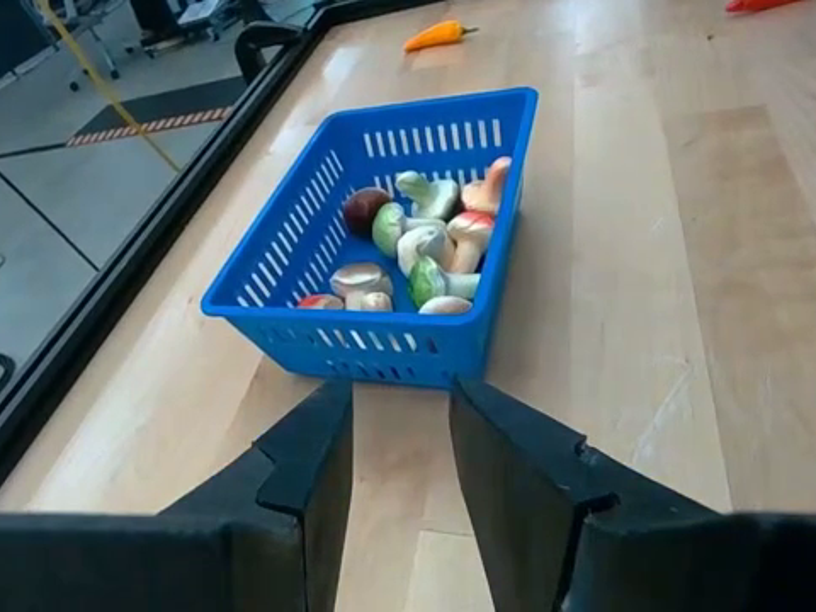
Vertical direction in the photo, the orange pepper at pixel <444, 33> to the blue basket at pixel <441, 136>: down.
Judged by distance to the camera, the orange pepper versus the blue basket at pixel <441, 136> is farther.
The correct sideways move for the gripper to avoid the orange pepper is to the left.
Sideways direction for the blue basket at pixel <441, 136> to reach alignment with the gripper, in image terms: left.
